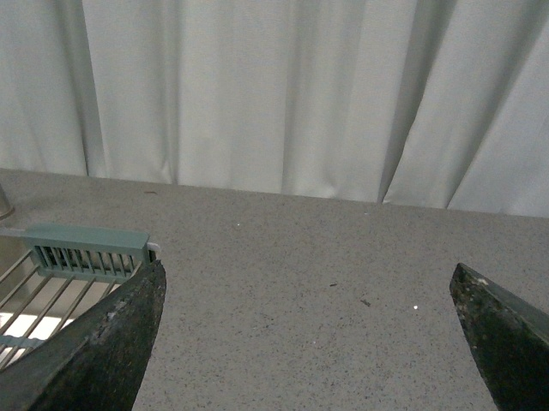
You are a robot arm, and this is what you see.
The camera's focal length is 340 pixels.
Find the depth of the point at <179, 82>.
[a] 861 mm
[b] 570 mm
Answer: [b]
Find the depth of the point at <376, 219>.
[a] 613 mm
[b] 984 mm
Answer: [a]
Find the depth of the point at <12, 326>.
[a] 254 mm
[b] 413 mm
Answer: [b]
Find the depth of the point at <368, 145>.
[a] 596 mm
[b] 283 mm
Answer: [a]
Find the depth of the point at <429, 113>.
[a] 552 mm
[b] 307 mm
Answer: [a]
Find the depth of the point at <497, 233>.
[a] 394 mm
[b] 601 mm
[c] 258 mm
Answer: [b]
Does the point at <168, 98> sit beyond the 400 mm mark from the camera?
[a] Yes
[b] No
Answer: [a]
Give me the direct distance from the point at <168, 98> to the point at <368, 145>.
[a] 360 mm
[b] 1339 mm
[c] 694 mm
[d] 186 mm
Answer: [a]
